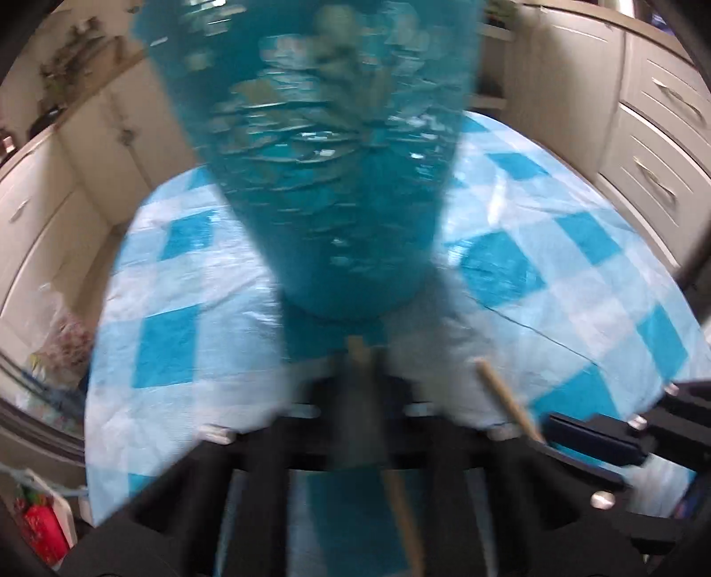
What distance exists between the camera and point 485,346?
121 millimetres

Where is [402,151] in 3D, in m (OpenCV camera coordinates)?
(0.014, -0.039, 0.070)

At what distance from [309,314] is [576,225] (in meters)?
0.216

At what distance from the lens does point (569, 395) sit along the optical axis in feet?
0.318

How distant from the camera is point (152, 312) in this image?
0.496ft

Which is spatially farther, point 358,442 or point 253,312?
point 253,312

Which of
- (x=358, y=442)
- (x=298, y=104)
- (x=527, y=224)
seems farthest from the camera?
(x=527, y=224)

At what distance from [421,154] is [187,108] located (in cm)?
7.0

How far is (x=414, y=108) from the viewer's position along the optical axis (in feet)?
0.198

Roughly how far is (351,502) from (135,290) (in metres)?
0.205

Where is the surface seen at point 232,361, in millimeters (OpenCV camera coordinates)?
(-63, 38, 128)

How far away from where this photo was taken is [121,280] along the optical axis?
171mm

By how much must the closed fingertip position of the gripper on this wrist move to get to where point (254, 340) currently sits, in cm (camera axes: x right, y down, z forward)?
(-5.2, -0.8, 0.4)

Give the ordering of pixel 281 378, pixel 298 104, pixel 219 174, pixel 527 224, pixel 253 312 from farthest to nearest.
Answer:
pixel 527 224
pixel 253 312
pixel 281 378
pixel 219 174
pixel 298 104

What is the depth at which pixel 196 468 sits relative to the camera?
0.177 feet

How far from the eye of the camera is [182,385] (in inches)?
4.73

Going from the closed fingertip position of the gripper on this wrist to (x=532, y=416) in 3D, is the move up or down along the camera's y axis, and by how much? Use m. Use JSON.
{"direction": "down", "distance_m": 0.024}

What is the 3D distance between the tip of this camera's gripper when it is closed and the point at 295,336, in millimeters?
32

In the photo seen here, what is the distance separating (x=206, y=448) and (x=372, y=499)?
67mm

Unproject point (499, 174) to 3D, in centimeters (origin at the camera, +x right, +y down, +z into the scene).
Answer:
(13.6, -10.7, 21.3)

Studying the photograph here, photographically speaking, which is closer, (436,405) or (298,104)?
(298,104)

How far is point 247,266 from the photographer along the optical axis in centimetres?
16.8

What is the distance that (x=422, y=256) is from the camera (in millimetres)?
119

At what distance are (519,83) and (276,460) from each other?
3.494 feet

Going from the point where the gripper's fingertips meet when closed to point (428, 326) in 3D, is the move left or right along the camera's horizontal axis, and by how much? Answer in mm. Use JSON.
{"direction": "right", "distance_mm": 37}

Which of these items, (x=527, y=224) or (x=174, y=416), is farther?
(x=527, y=224)
